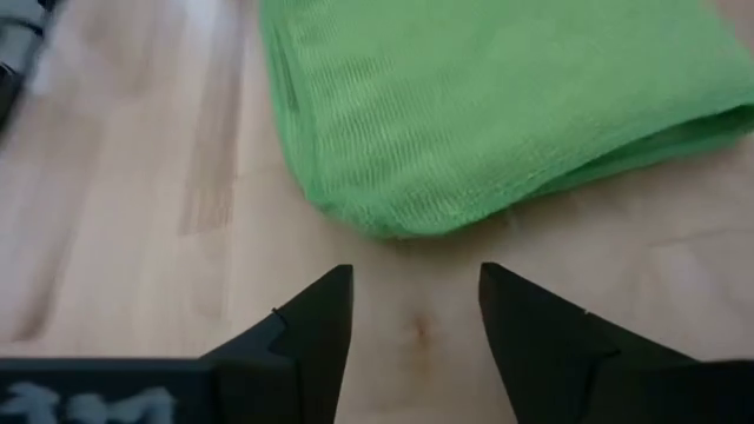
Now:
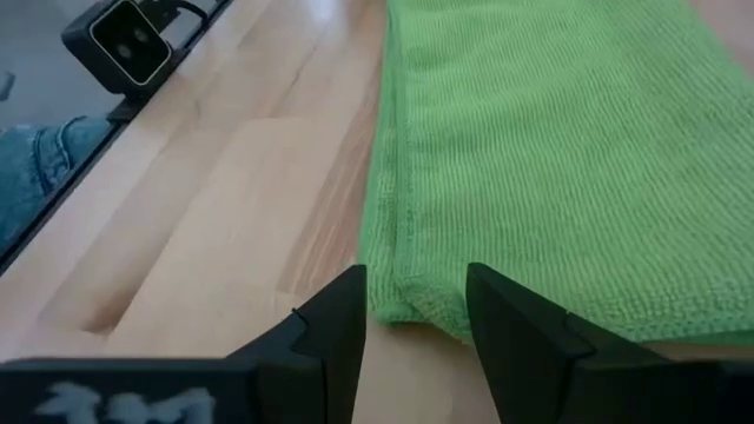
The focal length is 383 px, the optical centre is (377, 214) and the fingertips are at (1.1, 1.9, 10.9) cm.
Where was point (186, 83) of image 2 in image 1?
[45, 99]
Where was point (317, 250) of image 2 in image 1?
[206, 188]
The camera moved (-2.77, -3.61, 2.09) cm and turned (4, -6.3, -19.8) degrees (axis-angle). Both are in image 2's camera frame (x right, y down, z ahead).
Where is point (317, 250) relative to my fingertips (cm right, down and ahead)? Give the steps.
In image 1: (206, 188)
Lens distortion: small
Corrected for the turn = (206, 188) rotated by (-4, 6.3, 19.8) degrees = (268, 168)
Parallax in y = 168 - 250 = -82 px
Pixels from centre = 168 - 214 = -46 px
Depth = (focal length * move down - pixels from centre * move ahead) / parallax = (383 * (-3.61) - (-46) * 2.09) / (-82) = (-1382.63 - (-96.14)) / (-82) = -1286.49 / (-82) = 15.7 cm
Right of the camera = (x - centre x) * depth / focal length = (317 - 377) * 15.7 / 383 = -2.5 cm
Down from the camera = (y - centre y) * depth / focal length = (250 - 214) * 15.7 / 383 = 1.5 cm
From the fingertips = (right, down, depth) - fingertips = (-2.5, 1.5, 15.7) - (1.1, 1.9, 10.9) = (-3.6, -0.4, 4.8) cm
Between the fingers? no
